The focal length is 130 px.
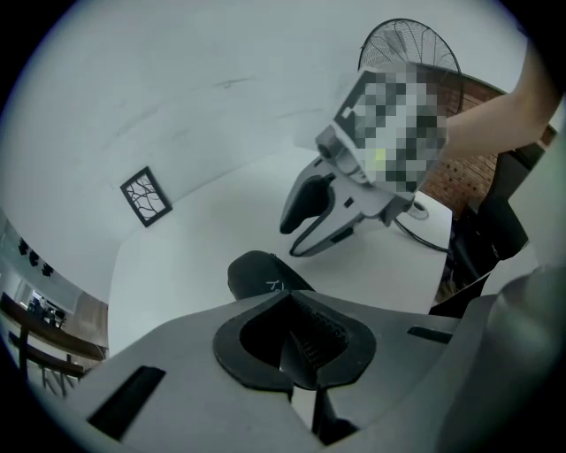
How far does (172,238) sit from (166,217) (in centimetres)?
12.0

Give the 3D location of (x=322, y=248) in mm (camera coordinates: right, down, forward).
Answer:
(41, 25, 143)

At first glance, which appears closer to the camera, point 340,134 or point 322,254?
point 340,134

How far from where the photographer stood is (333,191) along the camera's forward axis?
0.407ft

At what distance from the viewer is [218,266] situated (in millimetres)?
200

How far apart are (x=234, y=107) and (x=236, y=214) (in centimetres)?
34.6

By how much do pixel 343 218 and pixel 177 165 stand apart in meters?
0.46

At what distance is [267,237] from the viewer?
22.8cm

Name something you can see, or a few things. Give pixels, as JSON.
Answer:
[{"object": "case", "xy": [257, 275]}]

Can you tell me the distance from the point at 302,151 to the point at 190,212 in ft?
1.41

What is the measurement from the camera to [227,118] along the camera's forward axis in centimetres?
32.6

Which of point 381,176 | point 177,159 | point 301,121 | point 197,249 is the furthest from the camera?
point 301,121

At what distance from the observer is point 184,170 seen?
336mm

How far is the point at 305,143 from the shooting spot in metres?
0.54

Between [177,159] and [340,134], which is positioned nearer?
[340,134]

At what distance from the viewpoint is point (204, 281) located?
0.603 feet

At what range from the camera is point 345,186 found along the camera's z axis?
0.12 metres

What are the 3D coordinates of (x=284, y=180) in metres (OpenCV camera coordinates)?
(-0.003, -0.121, 0.343)
